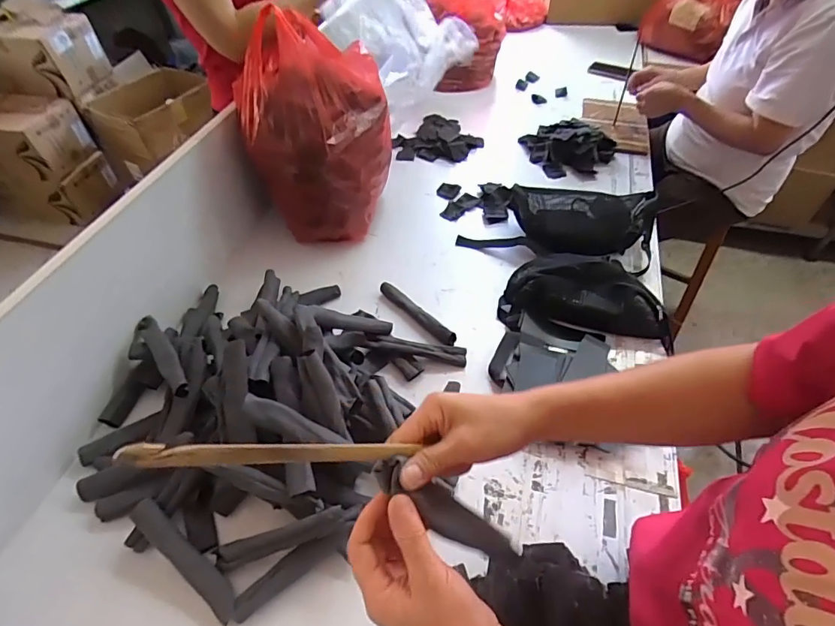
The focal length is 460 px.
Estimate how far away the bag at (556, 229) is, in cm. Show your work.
Edge pixels: (458, 236), (648, 266)
True size: about 41.0 cm
Apparent size = sqrt((648 - 458)^2 + (266 - 236)^2) = 192 px
Depth = focal length * true size / apparent size = 460 * 41.0 / 192 = 98.2 cm
